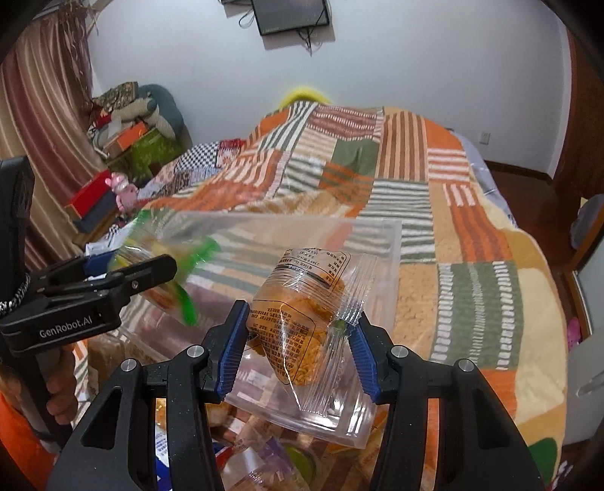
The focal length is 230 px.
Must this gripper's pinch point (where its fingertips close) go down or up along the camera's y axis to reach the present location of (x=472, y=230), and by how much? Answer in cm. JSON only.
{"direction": "up", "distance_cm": 6.4}

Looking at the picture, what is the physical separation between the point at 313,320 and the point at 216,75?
162.8cm

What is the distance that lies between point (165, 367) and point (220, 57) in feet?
5.327

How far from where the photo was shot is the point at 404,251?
266mm

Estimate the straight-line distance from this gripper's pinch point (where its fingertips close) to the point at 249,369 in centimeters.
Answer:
9.6

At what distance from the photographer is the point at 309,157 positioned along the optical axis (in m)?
0.472

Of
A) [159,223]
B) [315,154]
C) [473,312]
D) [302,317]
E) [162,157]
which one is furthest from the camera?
[162,157]

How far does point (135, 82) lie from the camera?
110.7cm

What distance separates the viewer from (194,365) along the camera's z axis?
0.224 ft

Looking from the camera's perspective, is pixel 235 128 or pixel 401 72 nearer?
pixel 401 72

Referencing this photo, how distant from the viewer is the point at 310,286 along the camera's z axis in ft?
0.334

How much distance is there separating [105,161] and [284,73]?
4.457 ft

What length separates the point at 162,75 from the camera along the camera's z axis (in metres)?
1.097

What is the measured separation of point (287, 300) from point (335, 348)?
3.0 cm

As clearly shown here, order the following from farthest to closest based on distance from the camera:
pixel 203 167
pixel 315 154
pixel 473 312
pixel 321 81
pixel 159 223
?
1. pixel 321 81
2. pixel 203 167
3. pixel 315 154
4. pixel 159 223
5. pixel 473 312

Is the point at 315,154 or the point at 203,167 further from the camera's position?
the point at 203,167

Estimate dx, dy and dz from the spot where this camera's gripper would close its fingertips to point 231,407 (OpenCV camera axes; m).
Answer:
(-0.055, 0.096, 0.031)

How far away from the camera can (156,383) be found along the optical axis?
0.199ft

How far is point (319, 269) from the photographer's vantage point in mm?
108

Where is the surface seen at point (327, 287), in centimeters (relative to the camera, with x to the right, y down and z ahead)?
(1.4, 1.6, 10.4)

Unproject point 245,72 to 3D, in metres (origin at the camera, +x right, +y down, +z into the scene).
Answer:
(-0.306, -1.096, 1.104)

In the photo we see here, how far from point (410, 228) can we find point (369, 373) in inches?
11.05

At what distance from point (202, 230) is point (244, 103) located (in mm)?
1350

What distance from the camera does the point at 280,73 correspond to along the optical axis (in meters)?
1.100

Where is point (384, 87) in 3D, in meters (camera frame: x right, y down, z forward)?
(0.524, -0.968, 1.059)

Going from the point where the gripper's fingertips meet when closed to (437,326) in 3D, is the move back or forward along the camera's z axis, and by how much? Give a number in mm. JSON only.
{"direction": "forward", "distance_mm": 36}

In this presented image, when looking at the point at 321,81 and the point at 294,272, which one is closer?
the point at 294,272
